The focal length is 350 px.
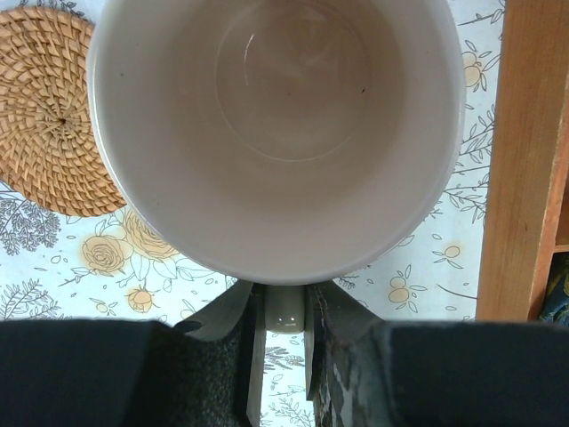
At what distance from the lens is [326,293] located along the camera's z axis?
0.098 metres

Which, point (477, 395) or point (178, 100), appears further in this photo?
point (178, 100)

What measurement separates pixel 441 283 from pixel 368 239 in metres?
0.148

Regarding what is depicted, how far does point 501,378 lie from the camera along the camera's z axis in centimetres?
3.1

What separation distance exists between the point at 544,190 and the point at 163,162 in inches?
5.81

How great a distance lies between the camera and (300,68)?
15.4cm

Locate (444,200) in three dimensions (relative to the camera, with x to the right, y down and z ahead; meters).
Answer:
(0.088, -0.010, 0.194)

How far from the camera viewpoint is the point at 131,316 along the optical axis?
239mm

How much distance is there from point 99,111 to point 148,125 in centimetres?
1.8

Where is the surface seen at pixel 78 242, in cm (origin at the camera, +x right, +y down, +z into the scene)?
(-13.2, 1.6, 21.8)

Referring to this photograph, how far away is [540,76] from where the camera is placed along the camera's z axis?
0.451 ft

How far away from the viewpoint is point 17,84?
17.6 centimetres

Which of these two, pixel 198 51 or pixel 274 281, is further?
pixel 198 51

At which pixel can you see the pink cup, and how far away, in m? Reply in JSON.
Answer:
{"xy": [276, 133], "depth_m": 0.165}

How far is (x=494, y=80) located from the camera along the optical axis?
0.168 metres

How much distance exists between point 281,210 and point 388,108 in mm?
52

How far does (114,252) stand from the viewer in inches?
8.64
